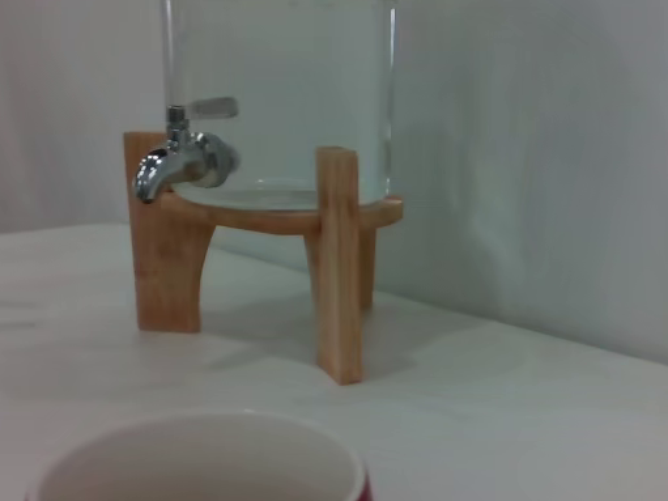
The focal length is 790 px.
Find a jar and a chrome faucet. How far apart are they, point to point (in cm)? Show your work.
Jar: at (293, 42), depth: about 46.9 cm
Chrome faucet: at (200, 160), depth: about 47.7 cm
Gap in the image plane: about 8.9 cm
Depth gap = 47.7 - 46.9 = 0.8 cm
Total distance = sqrt(gap in the image plane^2 + depth gap^2) = sqrt(8.9^2 + 0.8^2) = 8.9 cm
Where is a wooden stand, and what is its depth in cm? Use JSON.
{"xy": [174, 228], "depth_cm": 55.5}
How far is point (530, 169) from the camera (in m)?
0.59
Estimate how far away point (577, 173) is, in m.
0.57
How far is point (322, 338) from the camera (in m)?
0.51
